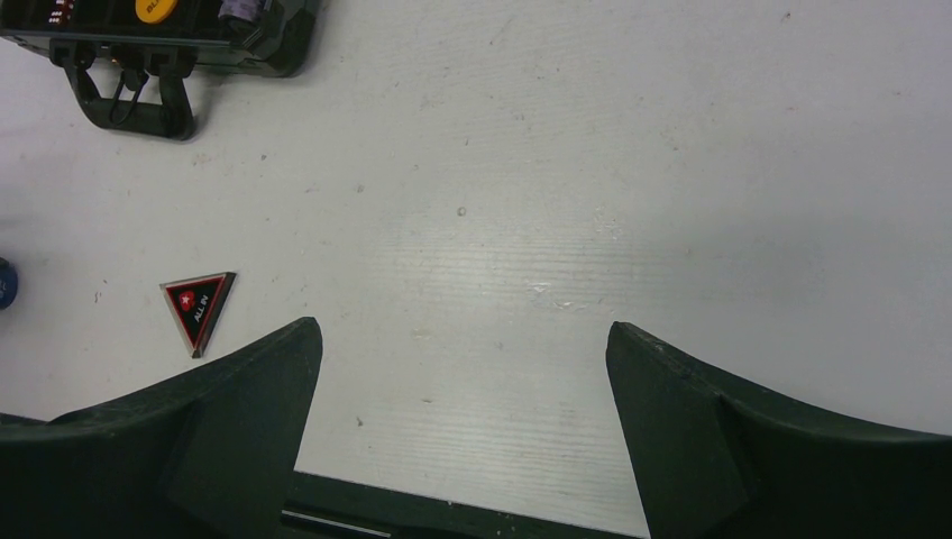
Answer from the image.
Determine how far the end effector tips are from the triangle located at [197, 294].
30 centimetres
